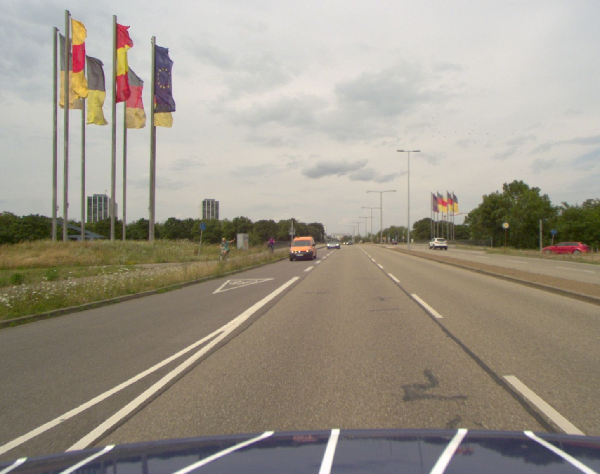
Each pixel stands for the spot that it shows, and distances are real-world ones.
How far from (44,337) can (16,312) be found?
1888 mm

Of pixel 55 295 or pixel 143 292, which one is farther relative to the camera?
pixel 143 292

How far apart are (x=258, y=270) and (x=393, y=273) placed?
8120mm

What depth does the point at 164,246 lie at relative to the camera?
109 ft

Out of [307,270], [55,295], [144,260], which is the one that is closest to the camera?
[55,295]

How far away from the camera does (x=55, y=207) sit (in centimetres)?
3482

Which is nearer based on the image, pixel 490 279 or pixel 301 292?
pixel 301 292

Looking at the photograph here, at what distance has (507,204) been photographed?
5080cm

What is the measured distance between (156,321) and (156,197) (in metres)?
32.7

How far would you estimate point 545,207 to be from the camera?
46087mm

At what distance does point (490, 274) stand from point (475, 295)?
4.34 meters

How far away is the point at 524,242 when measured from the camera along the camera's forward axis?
160 feet

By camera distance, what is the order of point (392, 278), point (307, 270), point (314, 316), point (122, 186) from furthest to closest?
point (122, 186) > point (307, 270) > point (392, 278) > point (314, 316)

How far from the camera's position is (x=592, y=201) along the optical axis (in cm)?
4845

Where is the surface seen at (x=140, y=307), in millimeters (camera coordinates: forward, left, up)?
(10977, 4384, -1981)

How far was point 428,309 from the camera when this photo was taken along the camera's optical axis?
27.6 ft

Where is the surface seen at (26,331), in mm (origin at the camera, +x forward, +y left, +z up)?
(8790, 5880, -2065)

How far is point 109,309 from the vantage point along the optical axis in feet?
36.1

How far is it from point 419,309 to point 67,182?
107 feet

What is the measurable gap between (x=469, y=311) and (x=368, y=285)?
18.2 feet

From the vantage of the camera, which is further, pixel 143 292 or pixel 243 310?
pixel 143 292

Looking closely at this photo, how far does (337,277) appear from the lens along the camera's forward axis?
54.8ft

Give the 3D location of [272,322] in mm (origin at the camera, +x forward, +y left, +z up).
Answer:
(7784, 510, -1756)
